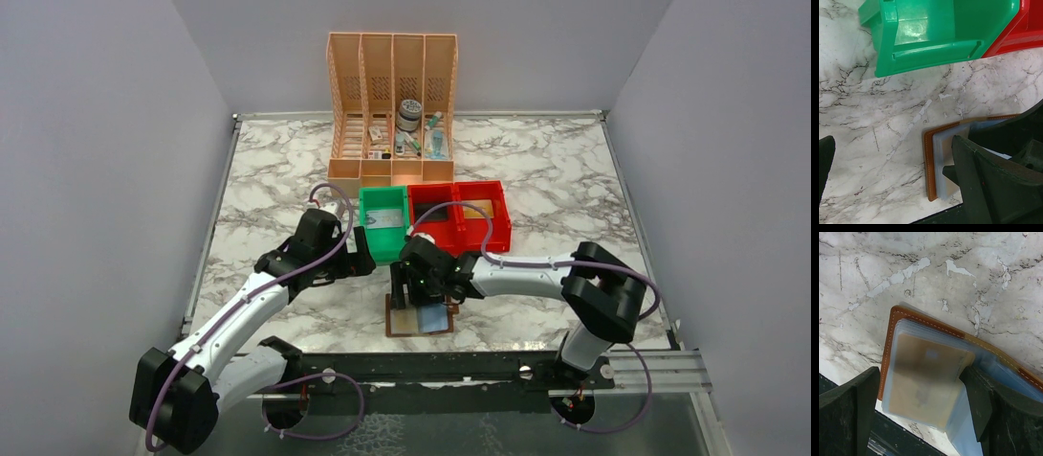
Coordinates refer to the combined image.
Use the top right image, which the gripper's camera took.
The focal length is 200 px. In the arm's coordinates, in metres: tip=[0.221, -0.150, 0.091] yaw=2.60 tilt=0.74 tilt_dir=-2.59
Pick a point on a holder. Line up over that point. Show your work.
Holder: pixel (930, 163)
Where the gripper would land: (867, 115)
Gap right in the image ≈ 0.078 m
Gap up in the image ≈ -0.070 m
Image right, in the arm's axes = (cos(yaw), sin(yaw)) = (cos(2.60), sin(2.60)) = (-0.857, 0.516)
Image up, in the arm's axes = (-sin(yaw), cos(yaw)) = (-0.516, -0.857)
Move = gap right * image right + gap up * image up = 0.078 * (-0.857, 0.516) + (-0.070) * (-0.516, -0.857) = (-0.031, 0.100) m
New position = tip + move = (0.221, -0.150) + (-0.031, 0.100) = (0.190, -0.050) m
Distance to move = sqrt((-0.031)^2 + 0.100^2) = 0.105 m
Lined up to begin with (within 0.02 m)? 0.105 >= 0.02, so no
